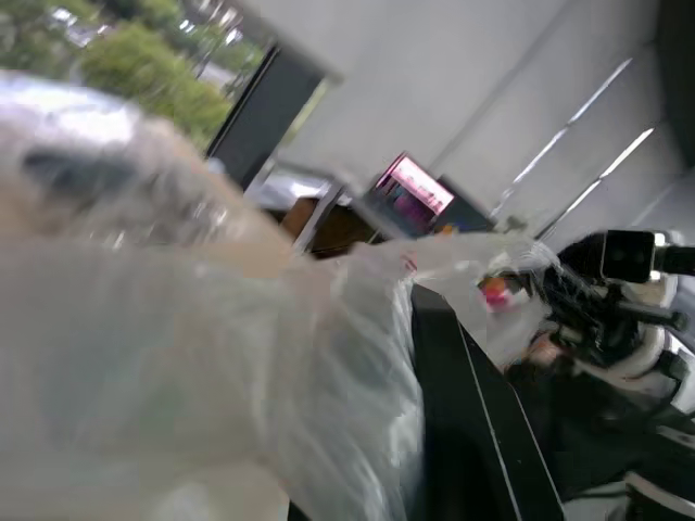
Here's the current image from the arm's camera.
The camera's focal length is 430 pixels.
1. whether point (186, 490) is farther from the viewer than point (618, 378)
No
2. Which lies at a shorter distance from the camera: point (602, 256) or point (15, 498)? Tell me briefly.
Between point (602, 256) and point (15, 498), the one closer to the camera is point (15, 498).
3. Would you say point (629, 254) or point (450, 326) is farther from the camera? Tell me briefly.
Measured from the camera, the farther of point (629, 254) and point (450, 326) is point (629, 254).
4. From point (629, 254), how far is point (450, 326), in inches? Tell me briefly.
The vector from point (629, 254) to point (450, 326) has a length of 10.4 in.
